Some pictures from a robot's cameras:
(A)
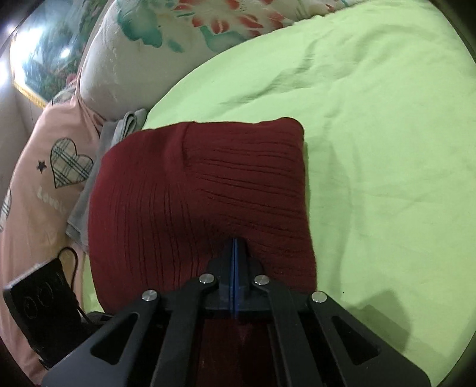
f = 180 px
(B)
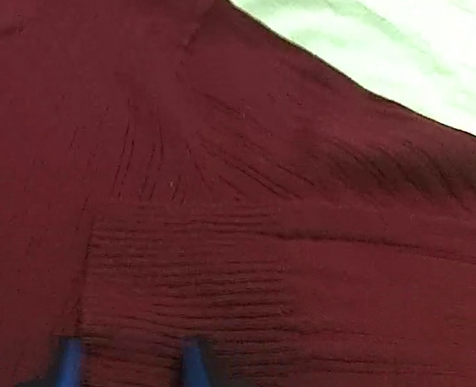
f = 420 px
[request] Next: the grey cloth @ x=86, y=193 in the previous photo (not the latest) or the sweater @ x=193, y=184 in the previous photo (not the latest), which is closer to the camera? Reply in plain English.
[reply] The sweater.
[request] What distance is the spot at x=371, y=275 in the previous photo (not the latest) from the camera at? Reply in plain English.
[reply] 7.7 cm, roughly.
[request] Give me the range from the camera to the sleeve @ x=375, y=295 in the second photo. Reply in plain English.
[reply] The camera is 13.8 cm from the sleeve @ x=375, y=295 in the second photo.
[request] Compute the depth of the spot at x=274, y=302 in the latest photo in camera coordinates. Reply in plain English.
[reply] It's 12.8 cm away.
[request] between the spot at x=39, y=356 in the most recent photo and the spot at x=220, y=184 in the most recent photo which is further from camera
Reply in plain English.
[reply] The spot at x=220, y=184 in the most recent photo is further away.
